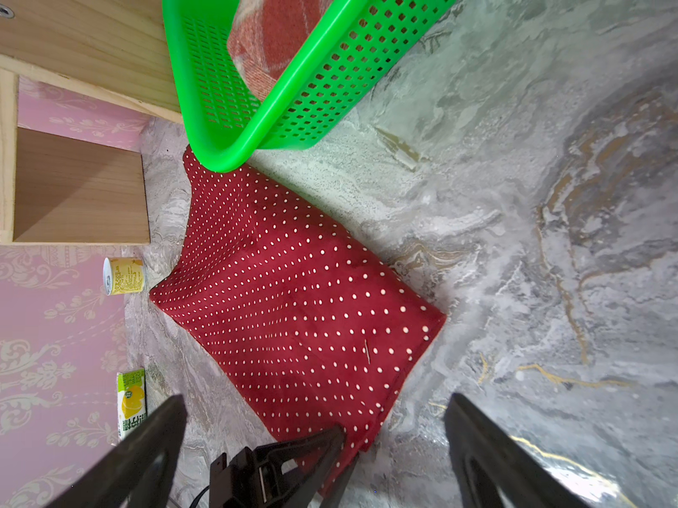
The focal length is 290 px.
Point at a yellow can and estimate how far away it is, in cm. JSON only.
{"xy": [122, 269], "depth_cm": 59.4}
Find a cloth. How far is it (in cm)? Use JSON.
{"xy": [309, 321], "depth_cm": 26.1}
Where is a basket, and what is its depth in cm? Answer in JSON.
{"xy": [365, 32], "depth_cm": 16.5}
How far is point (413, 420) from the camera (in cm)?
21.1
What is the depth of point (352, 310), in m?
0.23
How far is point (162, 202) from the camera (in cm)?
55.5
